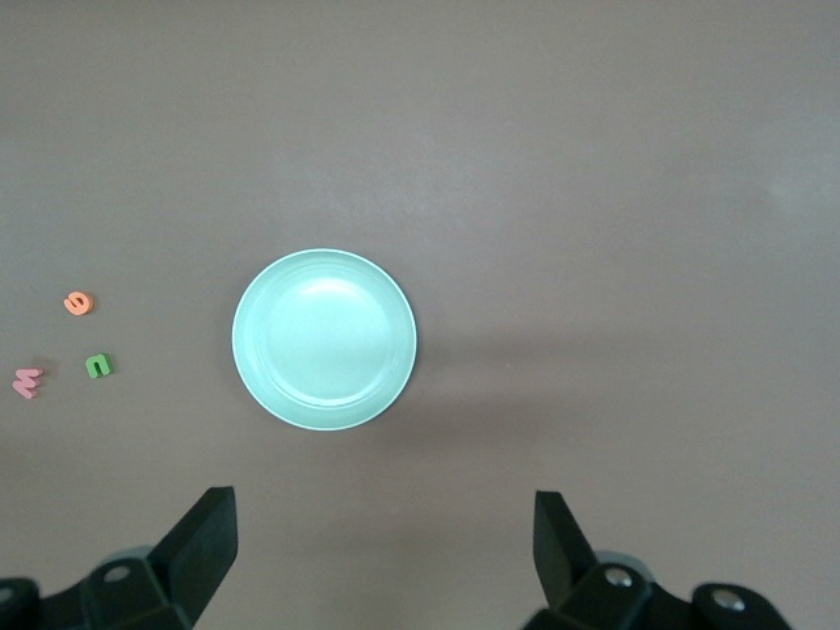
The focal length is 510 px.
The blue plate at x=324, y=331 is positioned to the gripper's left.
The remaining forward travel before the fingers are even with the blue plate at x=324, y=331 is 0.41 meters.
